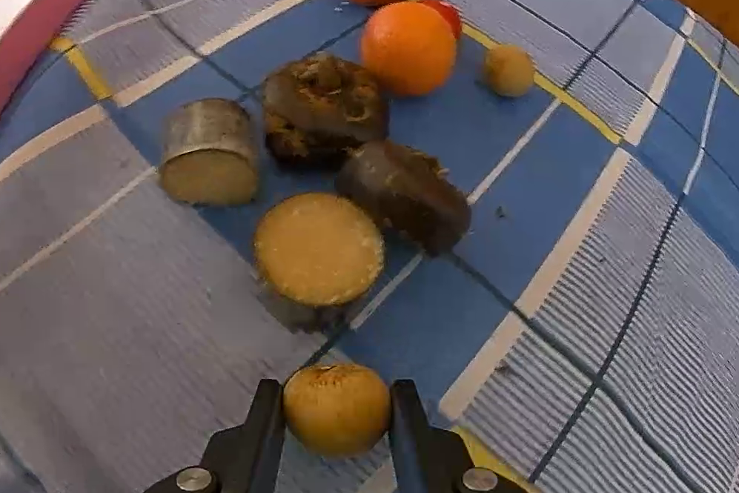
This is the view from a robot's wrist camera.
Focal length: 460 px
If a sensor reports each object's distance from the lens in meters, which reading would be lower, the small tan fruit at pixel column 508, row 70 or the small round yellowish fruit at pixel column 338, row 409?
the small round yellowish fruit
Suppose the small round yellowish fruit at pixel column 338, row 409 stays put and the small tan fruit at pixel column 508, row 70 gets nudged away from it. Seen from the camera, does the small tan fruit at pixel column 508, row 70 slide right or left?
right
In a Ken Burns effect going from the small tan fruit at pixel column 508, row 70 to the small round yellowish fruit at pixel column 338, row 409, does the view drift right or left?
left
